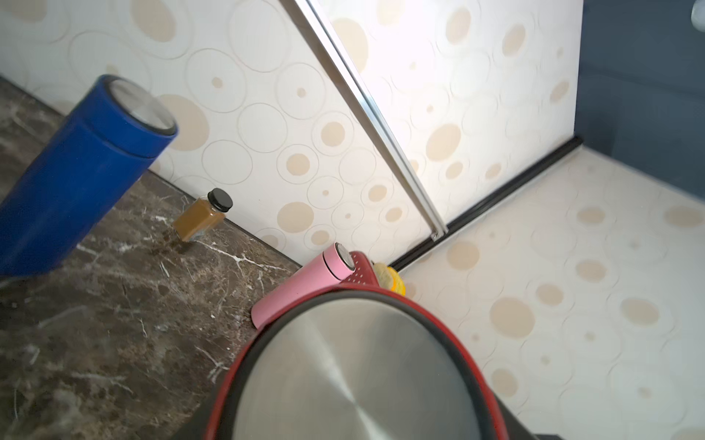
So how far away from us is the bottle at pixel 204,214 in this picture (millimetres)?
437 mm.
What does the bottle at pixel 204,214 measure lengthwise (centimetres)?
11.2 cm.
